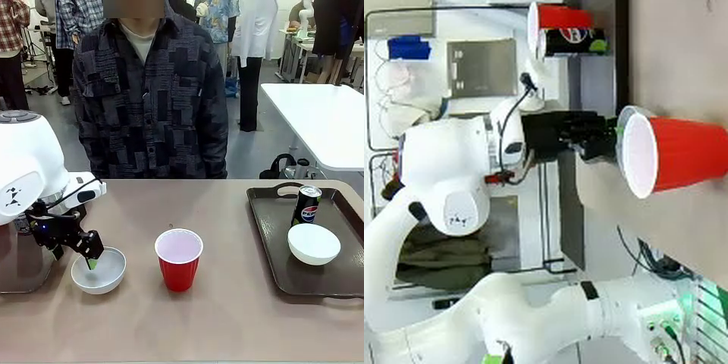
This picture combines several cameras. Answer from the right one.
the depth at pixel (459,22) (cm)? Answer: Maybe 448.9 cm.
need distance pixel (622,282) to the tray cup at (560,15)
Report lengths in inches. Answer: Looks like 20.9 in.
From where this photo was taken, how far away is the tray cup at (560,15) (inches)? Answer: Roughly 43.7 in.
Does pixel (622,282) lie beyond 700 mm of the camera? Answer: Yep.
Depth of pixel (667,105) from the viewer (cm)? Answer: I'd say 84.5 cm.
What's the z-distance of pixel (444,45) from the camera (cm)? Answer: Its depth is about 449.1 cm.
